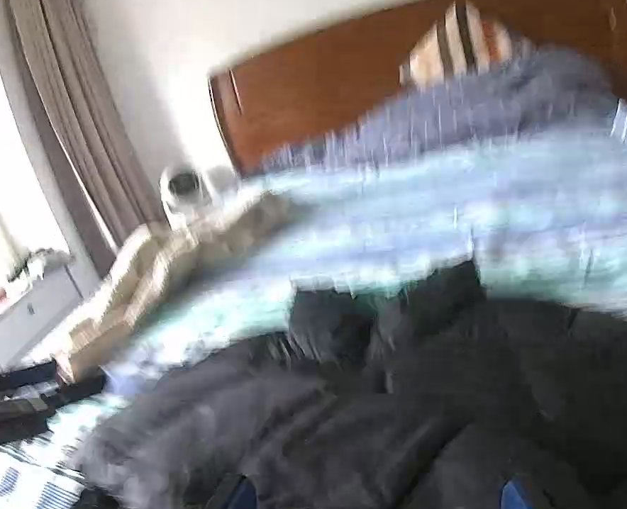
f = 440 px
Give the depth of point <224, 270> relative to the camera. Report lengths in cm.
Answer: I'd estimate 83.8 centimeters.
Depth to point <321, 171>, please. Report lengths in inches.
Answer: Around 56.9 inches.
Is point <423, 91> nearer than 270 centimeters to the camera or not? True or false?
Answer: true
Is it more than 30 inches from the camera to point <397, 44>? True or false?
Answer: true
